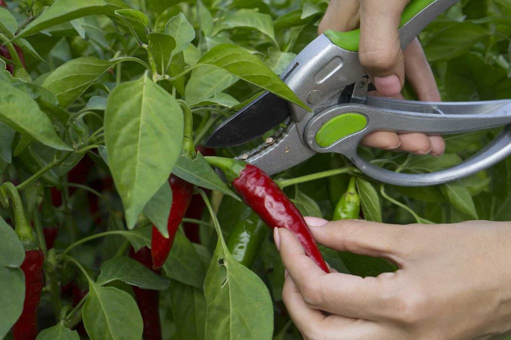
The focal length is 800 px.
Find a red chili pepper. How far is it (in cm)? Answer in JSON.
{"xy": [269, 202], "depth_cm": 54.4}
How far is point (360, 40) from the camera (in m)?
0.548
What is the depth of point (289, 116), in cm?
57.3
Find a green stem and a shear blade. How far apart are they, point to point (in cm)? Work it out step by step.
Green stem: pixel (315, 176), depth ≈ 60.4 cm
Shear blade: pixel (251, 122), depth ≈ 55.8 cm
Difference across the image ≈ 6.1 cm
Depth difference = 60.4 - 55.8 = 4.6 cm
Distance = √(difference across the image² + depth difference²) = √(6.1² + 4.6²) = 7.6 cm
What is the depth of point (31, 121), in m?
0.458
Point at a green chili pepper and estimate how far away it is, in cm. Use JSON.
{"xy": [247, 237], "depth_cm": 58.9}
